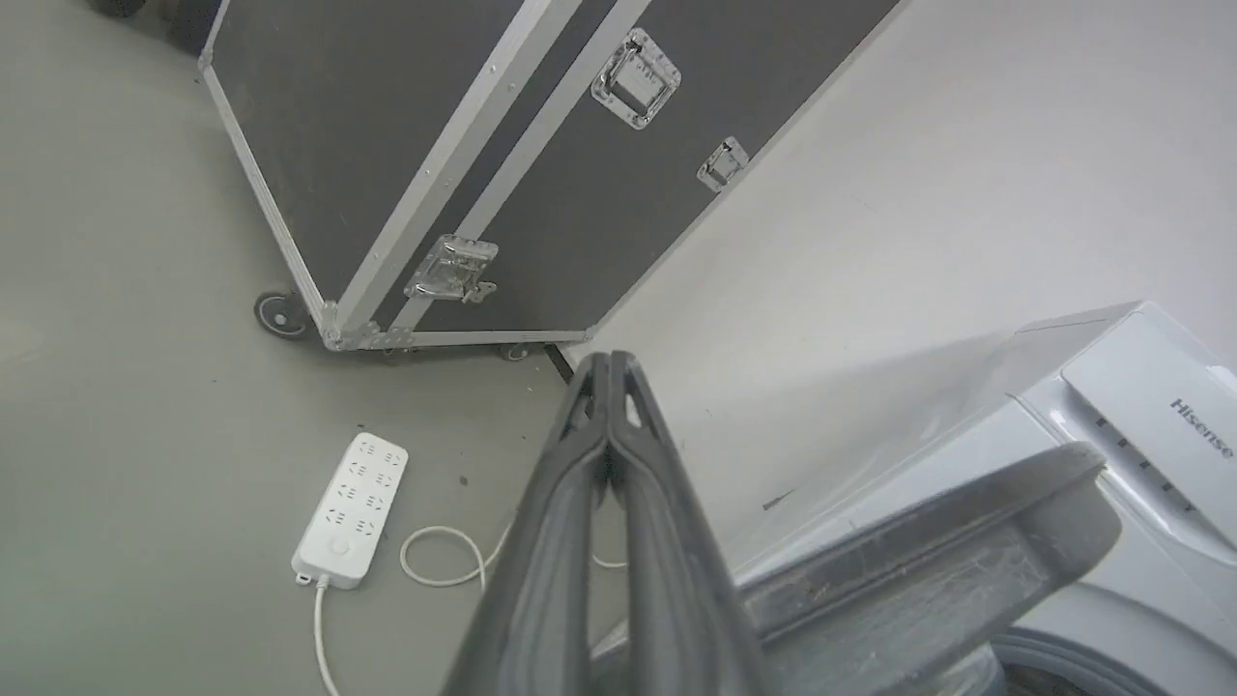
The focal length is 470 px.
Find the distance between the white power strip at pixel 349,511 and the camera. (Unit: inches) approx. 28 inches
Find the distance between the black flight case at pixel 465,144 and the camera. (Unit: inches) approx. 26 inches
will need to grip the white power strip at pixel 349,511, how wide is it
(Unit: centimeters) approx. 10 centimeters
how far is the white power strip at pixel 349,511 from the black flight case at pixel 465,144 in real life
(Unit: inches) approx. 22 inches
